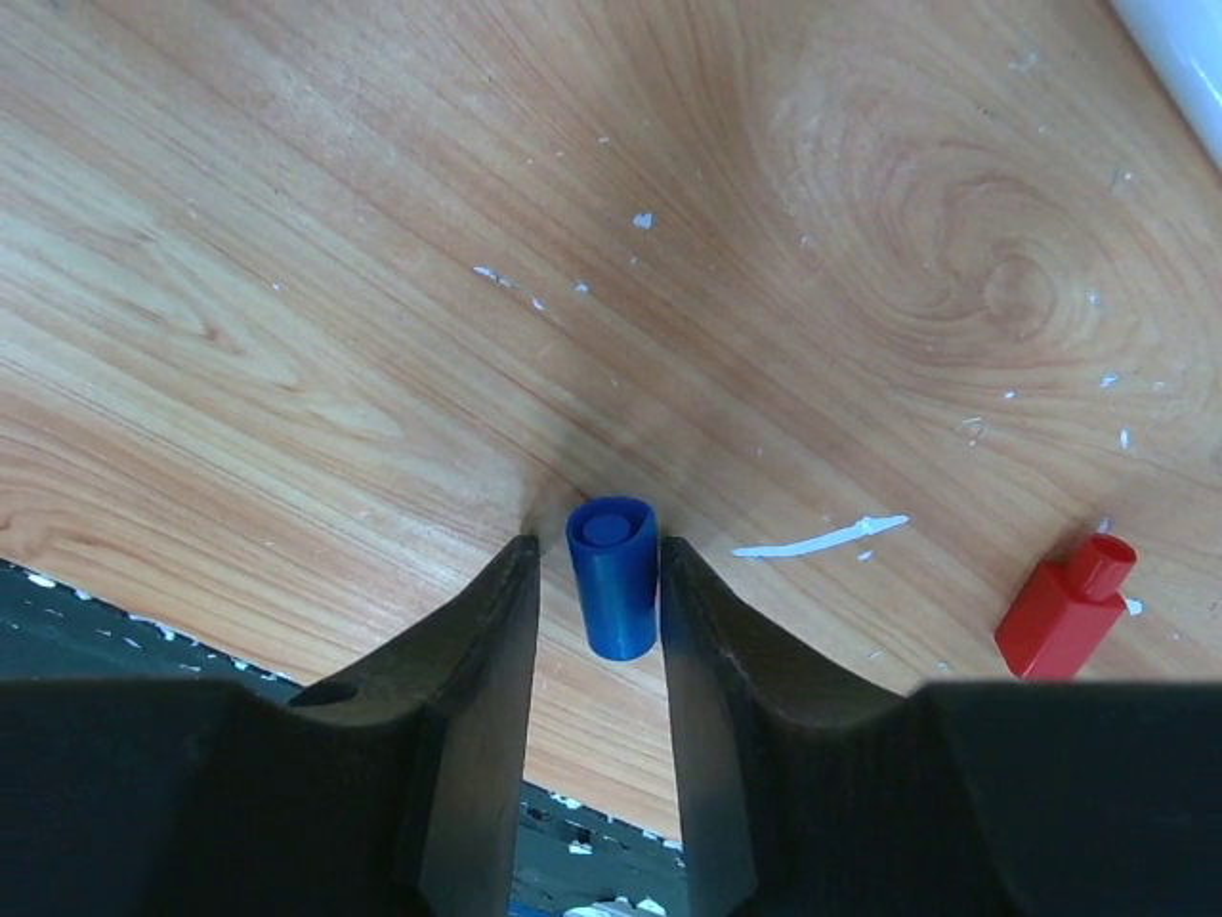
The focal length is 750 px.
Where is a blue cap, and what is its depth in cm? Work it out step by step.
Location: (613, 530)
Edges: (577, 578), (655, 578)
Apparent size = 655 − 577 = 78 px
Real size ≈ 1.5 cm
Depth = focal length × real size ÷ apparent size = 750 × 1.5 ÷ 78 = 14.4 cm
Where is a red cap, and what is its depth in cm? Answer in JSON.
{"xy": [1072, 602], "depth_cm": 14.1}
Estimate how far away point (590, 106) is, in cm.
10.3
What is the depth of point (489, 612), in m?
0.102
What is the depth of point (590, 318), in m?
0.121
